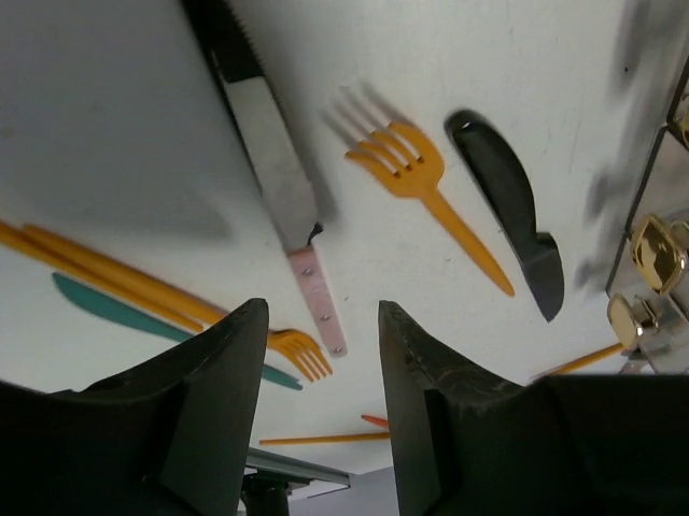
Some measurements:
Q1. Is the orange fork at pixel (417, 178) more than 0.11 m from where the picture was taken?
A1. Yes

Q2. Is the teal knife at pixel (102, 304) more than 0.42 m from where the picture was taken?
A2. No

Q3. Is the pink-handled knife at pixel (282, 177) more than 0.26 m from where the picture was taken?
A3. No

